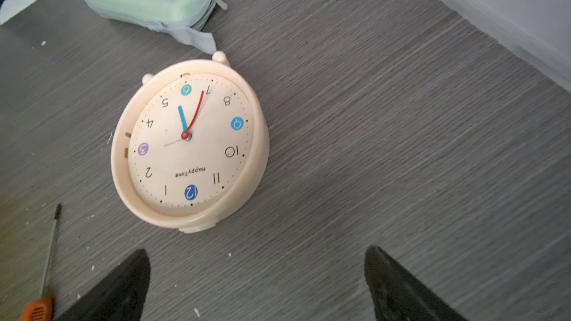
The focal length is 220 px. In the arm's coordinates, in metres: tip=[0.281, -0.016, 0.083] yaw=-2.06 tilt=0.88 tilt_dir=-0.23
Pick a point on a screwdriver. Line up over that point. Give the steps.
Screwdriver: at (37, 311)
Where the gripper would land: (287, 241)
Gap right in the picture ~ -0.202 m
Gap up in the picture ~ -0.051 m
Picture right, in the arm's axes = (cos(yaw), sin(yaw)) = (cos(-2.06), sin(-2.06)) = (-0.470, -0.883)
Picture up, in the arm's axes = (-sin(yaw), cos(yaw)) = (0.883, -0.470)
Move = gap right * picture right + gap up * picture up = -0.202 * (-0.470, -0.883) + (-0.051) * (0.883, -0.470) = (0.050, 0.202) m
Goal = tip + move = (0.281, -0.016) + (0.050, 0.202) = (0.331, 0.186) m
Length of the move = sqrt(0.050**2 + 0.202**2) = 0.208 m
Lined up before moving (within 0.02 m)? 0.208 >= 0.02, so no
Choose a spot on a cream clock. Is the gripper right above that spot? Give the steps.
Cream clock: at (191, 143)
Where the gripper would land: (287, 241)
Gap right in the picture ~ -0.066 m
Gap up in the picture ~ 0.065 m
Picture right, in the arm's axes = (cos(yaw), sin(yaw)) = (cos(-2.06), sin(-2.06)) = (-0.470, -0.883)
Picture up, in the arm's axes = (-sin(yaw), cos(yaw)) = (0.883, -0.470)
Move = gap right * picture right + gap up * picture up = -0.066 * (-0.470, -0.883) + 0.065 * (0.883, -0.470) = (0.088, 0.028) m
Goal = tip + move = (0.281, -0.016) + (0.088, 0.028) = (0.369, 0.012) m
Length of the move = sqrt(0.088**2 + 0.028**2) = 0.092 m
Lined up (within 0.02 m)? 0.092 >= 0.02, so no
